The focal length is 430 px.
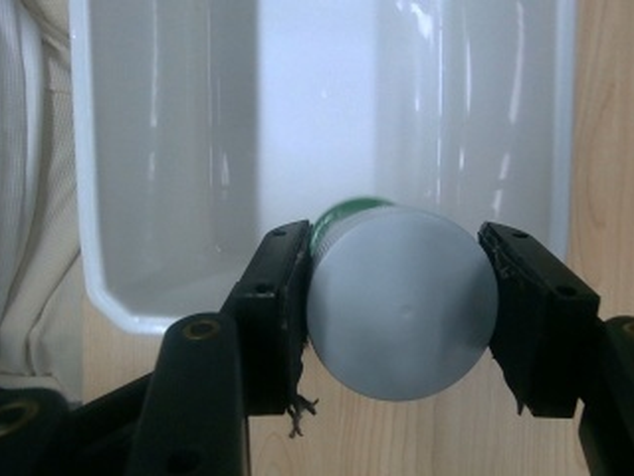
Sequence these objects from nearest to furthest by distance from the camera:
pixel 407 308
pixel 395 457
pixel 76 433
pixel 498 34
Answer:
pixel 76 433, pixel 407 308, pixel 498 34, pixel 395 457

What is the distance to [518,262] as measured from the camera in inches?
3.23

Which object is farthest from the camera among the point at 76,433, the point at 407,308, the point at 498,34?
the point at 498,34

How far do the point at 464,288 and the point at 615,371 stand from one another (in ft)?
0.100

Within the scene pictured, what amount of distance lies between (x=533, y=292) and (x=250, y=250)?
0.229 meters

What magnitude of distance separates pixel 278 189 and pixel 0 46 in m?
0.197

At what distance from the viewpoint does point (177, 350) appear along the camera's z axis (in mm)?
67

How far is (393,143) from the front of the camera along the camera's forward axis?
282 millimetres

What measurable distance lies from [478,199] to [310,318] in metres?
0.230

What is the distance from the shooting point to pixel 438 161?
0.283 metres

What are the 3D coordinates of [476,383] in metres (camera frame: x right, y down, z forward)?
(0.112, 0.102, 0.294)

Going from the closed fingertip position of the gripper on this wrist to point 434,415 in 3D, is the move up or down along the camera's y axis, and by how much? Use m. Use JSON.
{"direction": "down", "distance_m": 0.118}

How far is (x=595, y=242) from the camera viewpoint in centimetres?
28.5

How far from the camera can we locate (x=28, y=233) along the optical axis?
1.073ft

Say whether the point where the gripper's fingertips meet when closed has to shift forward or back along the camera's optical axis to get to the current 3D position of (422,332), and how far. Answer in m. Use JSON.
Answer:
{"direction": "back", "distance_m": 0.026}

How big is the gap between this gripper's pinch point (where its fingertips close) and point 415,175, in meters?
0.186

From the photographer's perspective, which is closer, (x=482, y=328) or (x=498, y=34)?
(x=482, y=328)

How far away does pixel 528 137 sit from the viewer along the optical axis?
0.281 meters

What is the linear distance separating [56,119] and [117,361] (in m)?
0.174

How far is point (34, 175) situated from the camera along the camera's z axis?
31.4 centimetres

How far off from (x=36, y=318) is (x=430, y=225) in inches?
13.90

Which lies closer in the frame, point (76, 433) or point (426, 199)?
point (76, 433)

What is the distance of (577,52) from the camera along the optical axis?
27.7 centimetres

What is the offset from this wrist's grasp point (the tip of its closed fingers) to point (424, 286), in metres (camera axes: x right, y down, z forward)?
(0.003, 0.003, -0.027)

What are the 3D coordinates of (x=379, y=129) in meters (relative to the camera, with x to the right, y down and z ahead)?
(0.042, -0.071, 0.282)

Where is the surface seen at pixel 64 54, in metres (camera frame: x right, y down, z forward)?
(-0.173, -0.126, 0.310)

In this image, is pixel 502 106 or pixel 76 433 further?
pixel 502 106
